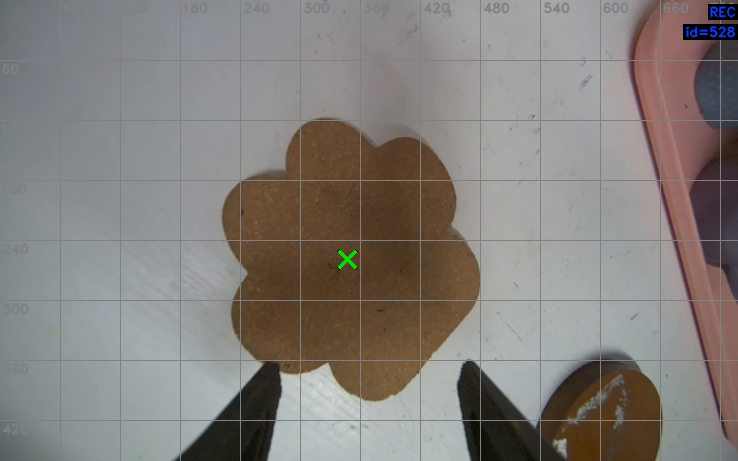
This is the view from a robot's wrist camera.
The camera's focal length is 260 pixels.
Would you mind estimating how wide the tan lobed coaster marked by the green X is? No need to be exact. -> 13 cm
